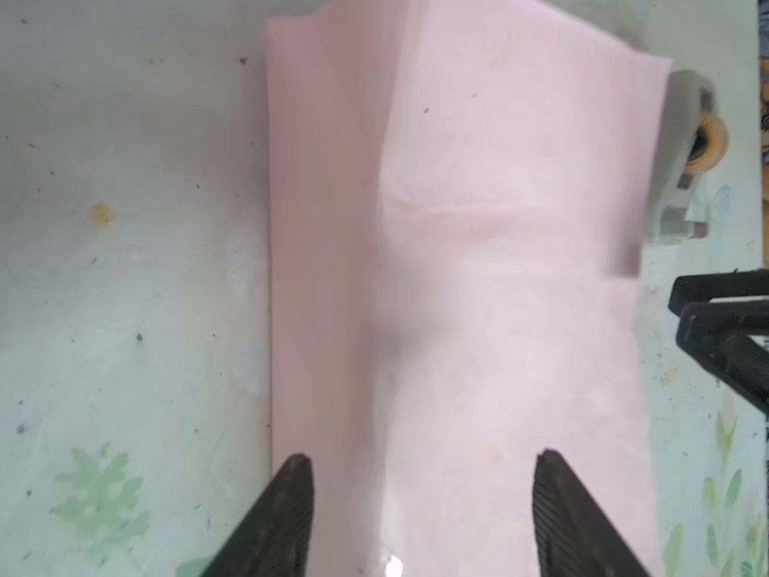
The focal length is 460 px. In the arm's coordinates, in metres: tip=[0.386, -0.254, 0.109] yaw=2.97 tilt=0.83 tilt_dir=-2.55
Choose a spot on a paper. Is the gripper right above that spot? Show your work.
Paper: pixel (461, 252)
Going straight down, the gripper lands at: (361, 448)
Error right in the picture ≈ 0.029 m
Error up in the picture ≈ 0.045 m
Picture right, in the arm's axes = (cos(yaw), sin(yaw)) = (cos(2.97), sin(2.97)) = (-0.985, 0.171)
Picture up, in the arm's axes = (-sin(yaw), cos(yaw)) = (-0.171, -0.985)
Move = error right × picture right + error up × picture up = 0.029 × (-0.985, 0.171) + 0.045 × (-0.171, -0.985) = (-0.036, -0.039) m
Goal = tip + move = (0.386, -0.254) + (-0.036, -0.039) = (0.350, -0.293) m
Distance to move = √((-0.036)² + (-0.039)²) = 0.053 m
Lined up (within 0.02 m)? 0.053 ≥ 0.02, so no
